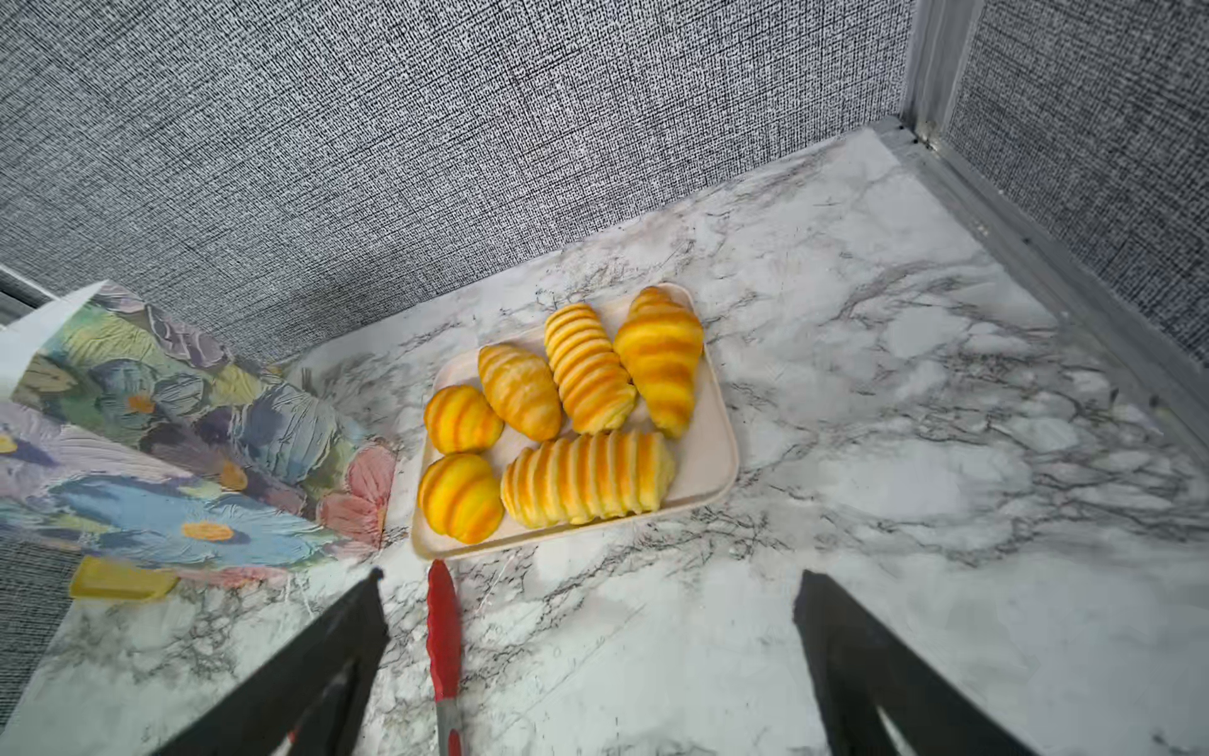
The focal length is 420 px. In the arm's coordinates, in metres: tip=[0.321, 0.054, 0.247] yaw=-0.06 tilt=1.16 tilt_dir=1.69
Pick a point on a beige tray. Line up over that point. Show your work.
Beige tray: pixel (707, 450)
Going straight down, the gripper lands at: (725, 683)
Error right in the picture ≈ 0.012 m (measured parallel to the ground, though from here the point appears left of the landing spot)
Error up in the picture ≈ 0.148 m
Picture right, in the arm's axes = (cos(yaw), sin(yaw)) = (cos(-0.06), sin(-0.06)) = (0.998, -0.060)
Picture up, in the arm's axes = (-sin(yaw), cos(yaw)) = (0.060, 0.998)
Move = error right × picture right + error up × picture up = 0.012 × (0.998, -0.060) + 0.148 × (0.060, 0.998) = (0.021, 0.147) m
Target = tip + move = (0.321, 0.054) + (0.021, 0.147) = (0.342, 0.201) m
Length of the move = √(0.021² + 0.147²) = 0.148 m
Lined up already (within 0.02 m)? 0.148 ≥ 0.02, so no
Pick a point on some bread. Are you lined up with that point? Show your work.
Bread: pixel (598, 395)
Going straight down, the gripper lands at: (725, 683)
Error right in the picture ≈ -0.069 m
Error up in the picture ≈ 0.192 m
Picture right, in the arm's axes = (cos(yaw), sin(yaw)) = (cos(-0.06), sin(-0.06)) = (0.998, -0.060)
Picture up, in the arm's axes = (-sin(yaw), cos(yaw)) = (0.060, 0.998)
Move = error right × picture right + error up × picture up = -0.069 × (0.998, -0.060) + 0.192 × (0.060, 0.998) = (-0.057, 0.196) m
Target = tip + move = (0.321, 0.054) + (-0.057, 0.196) = (0.264, 0.250) m
Length of the move = √((-0.057)² + 0.196²) = 0.204 m
Lined up (within 0.02 m)? 0.204 ≥ 0.02, so no
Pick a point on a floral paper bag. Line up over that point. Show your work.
Floral paper bag: pixel (174, 455)
Going straight down, the gripper lands at: (725, 683)
Error right in the picture ≈ -0.317 m
Error up in the picture ≈ 0.108 m
Picture right, in the arm's axes = (cos(yaw), sin(yaw)) = (cos(-0.06), sin(-0.06)) = (0.998, -0.060)
Picture up, in the arm's axes = (-sin(yaw), cos(yaw)) = (0.060, 0.998)
Move = error right × picture right + error up × picture up = -0.317 × (0.998, -0.060) + 0.108 × (0.060, 0.998) = (-0.310, 0.127) m
Target = tip + move = (0.321, 0.054) + (-0.310, 0.127) = (0.011, 0.181) m
Length of the move = √((-0.310)² + 0.127²) = 0.335 m
Lined up already (within 0.02 m)? 0.335 ≥ 0.02, so no
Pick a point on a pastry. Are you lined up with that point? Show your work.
Pastry: pixel (514, 373)
Going straight down, the gripper lands at: (725, 683)
Error right in the picture ≈ -0.150 m
Error up in the picture ≈ 0.224 m
Picture right, in the arm's axes = (cos(yaw), sin(yaw)) = (cos(-0.06), sin(-0.06)) = (0.998, -0.060)
Picture up, in the arm's axes = (-sin(yaw), cos(yaw)) = (0.060, 0.998)
Move = error right × picture right + error up × picture up = -0.150 × (0.998, -0.060) + 0.224 × (0.060, 0.998) = (-0.136, 0.233) m
Target = tip + move = (0.321, 0.054) + (-0.136, 0.233) = (0.185, 0.287) m
Length of the move = √((-0.136)² + 0.233²) = 0.270 m
Lined up (within 0.02 m)? 0.270 ≥ 0.02, so no
